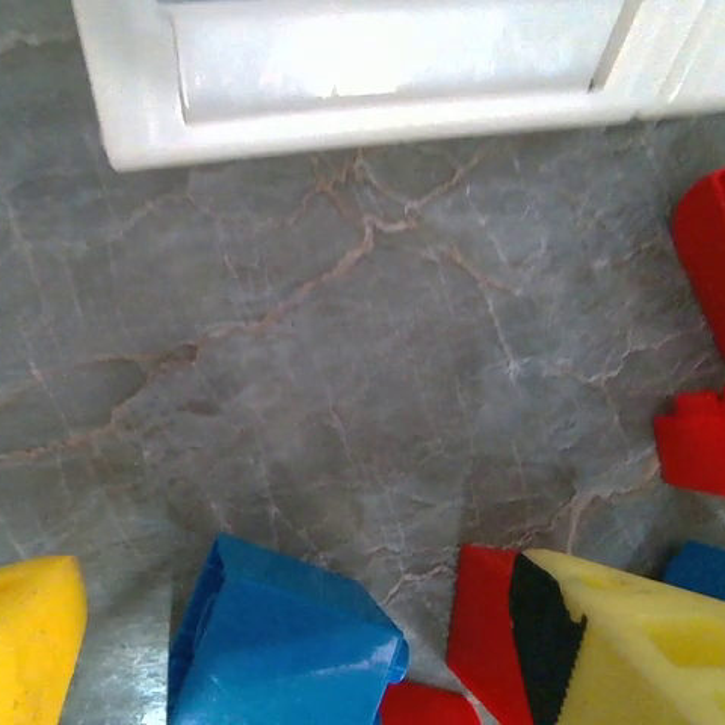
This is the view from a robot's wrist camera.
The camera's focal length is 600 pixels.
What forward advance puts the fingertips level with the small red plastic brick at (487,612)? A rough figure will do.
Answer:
3cm
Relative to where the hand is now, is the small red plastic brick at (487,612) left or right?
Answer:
right
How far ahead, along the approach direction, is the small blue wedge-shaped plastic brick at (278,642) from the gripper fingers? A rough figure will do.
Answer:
1cm
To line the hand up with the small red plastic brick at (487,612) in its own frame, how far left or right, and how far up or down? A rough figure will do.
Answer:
4cm to the right and 4cm down
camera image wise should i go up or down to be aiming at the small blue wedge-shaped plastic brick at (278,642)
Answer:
down
